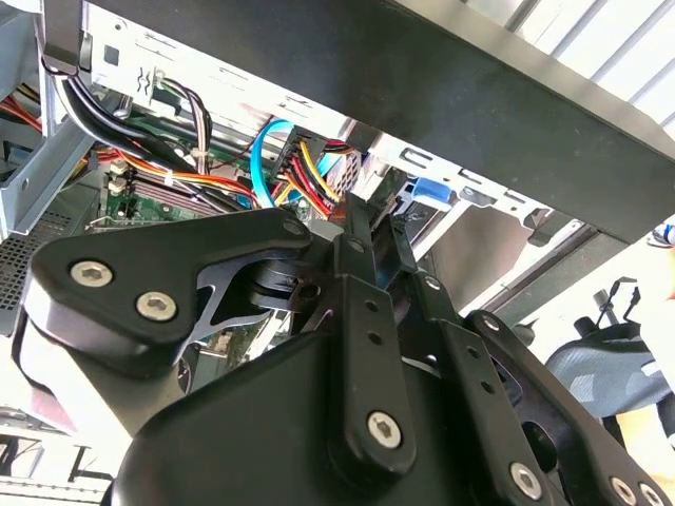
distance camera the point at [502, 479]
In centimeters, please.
The depth is 6.4 centimeters.

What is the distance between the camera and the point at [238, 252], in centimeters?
9.3 centimeters from the camera.

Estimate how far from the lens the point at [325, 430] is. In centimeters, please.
Close to 6.6 centimeters.

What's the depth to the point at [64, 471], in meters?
The camera is 1.686 meters from the point at [64, 471].

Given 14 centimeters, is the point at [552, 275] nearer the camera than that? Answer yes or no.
No.

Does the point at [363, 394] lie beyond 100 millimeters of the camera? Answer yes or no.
No.

